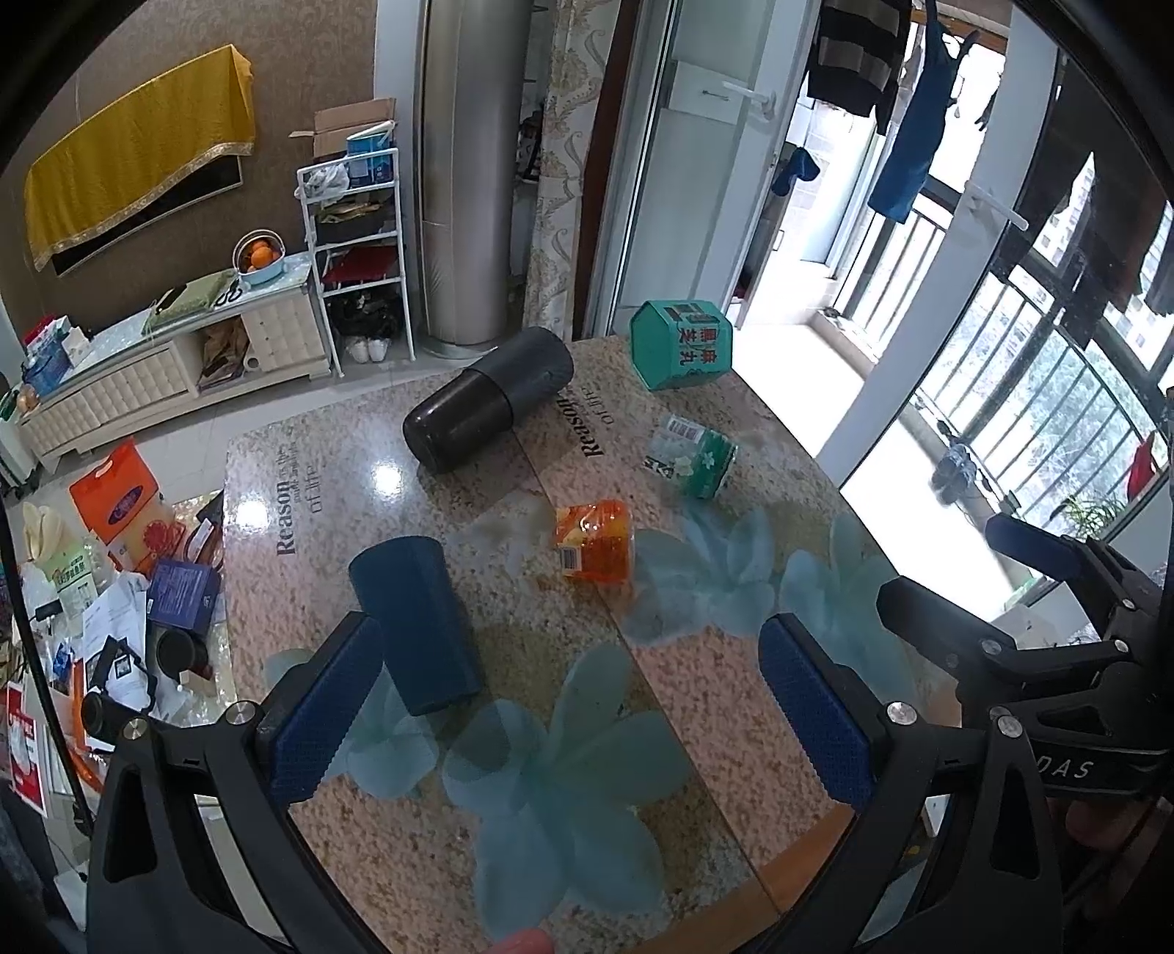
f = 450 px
1. Can you estimate how wide the green packet at (690, 455) actually is? Roughly is fine.
79 mm
2. checking depth order, the large black tumbler or the teal box nearer the camera?
the large black tumbler
3. What distance separates the teal box at (682, 343) from the large black tumbler at (495, 392)? Roughly is fine.
212 mm
